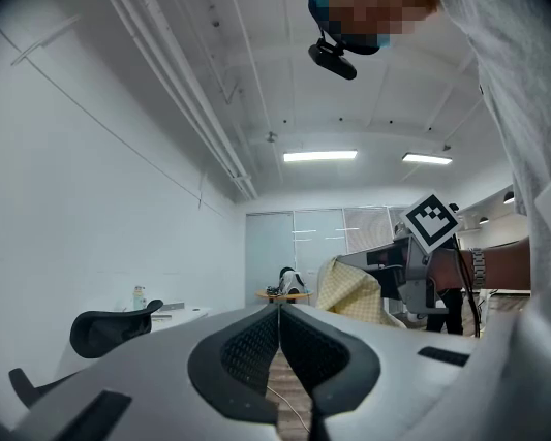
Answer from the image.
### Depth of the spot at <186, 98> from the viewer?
About 48.7 inches

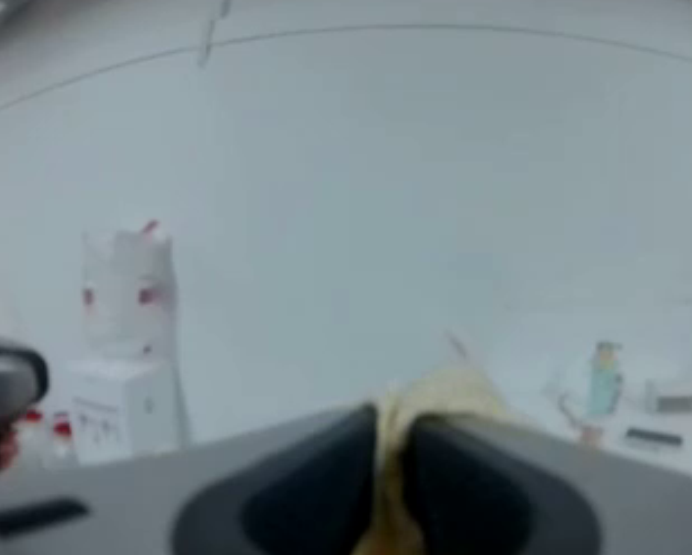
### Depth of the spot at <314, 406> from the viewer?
About 47.4 inches

